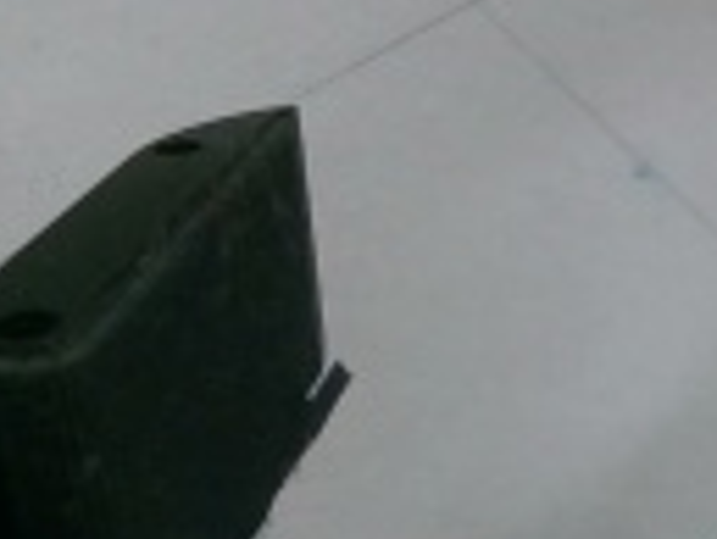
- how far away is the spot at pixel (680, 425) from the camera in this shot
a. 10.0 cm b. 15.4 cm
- b
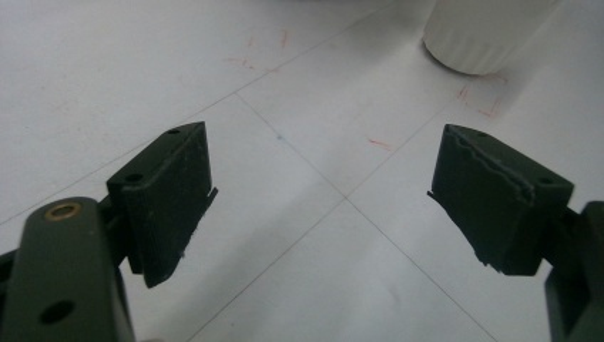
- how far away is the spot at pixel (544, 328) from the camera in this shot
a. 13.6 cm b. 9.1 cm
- a
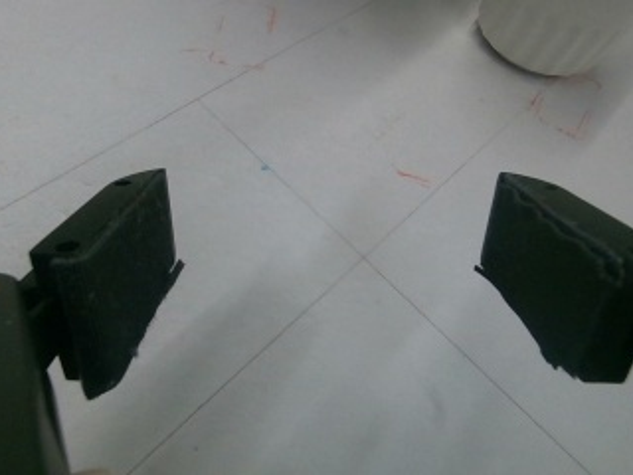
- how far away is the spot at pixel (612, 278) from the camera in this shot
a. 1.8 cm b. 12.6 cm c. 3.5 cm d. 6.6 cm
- d
